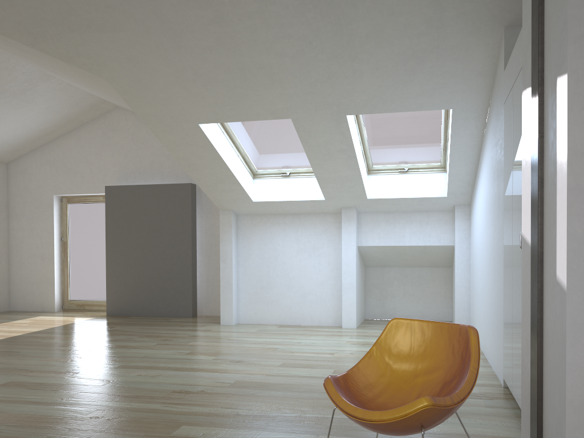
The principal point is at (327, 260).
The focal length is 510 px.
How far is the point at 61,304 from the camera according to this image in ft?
31.1

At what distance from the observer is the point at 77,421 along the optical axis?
3.26 metres

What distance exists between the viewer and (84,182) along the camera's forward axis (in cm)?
917

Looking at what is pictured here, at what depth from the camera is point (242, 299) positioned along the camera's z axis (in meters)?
7.69

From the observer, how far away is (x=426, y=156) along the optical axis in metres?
6.50

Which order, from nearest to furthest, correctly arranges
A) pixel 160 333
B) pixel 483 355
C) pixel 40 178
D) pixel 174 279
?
pixel 483 355
pixel 160 333
pixel 174 279
pixel 40 178

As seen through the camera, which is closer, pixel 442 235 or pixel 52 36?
pixel 52 36

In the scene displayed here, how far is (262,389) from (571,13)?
10.7ft

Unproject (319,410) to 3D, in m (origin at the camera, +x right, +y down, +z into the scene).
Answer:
(-0.05, 1.02, 3.47)

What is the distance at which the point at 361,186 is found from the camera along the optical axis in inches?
259

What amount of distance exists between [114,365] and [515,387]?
3613 millimetres

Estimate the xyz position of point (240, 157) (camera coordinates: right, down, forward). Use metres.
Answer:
(-1.15, -1.37, 6.70)

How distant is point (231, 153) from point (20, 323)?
14.7 feet

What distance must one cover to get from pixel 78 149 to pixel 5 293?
9.94 feet

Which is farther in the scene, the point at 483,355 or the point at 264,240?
the point at 264,240

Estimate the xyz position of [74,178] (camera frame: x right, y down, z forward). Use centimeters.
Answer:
(-459, -151, 921)

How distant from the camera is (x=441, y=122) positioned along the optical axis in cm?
582

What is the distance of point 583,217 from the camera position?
1.55 metres

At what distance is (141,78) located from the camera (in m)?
4.87

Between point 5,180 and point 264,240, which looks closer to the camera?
point 264,240

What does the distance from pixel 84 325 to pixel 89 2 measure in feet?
16.2

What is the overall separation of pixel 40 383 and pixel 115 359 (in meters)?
0.99

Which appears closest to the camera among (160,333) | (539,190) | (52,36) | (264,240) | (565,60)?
(565,60)
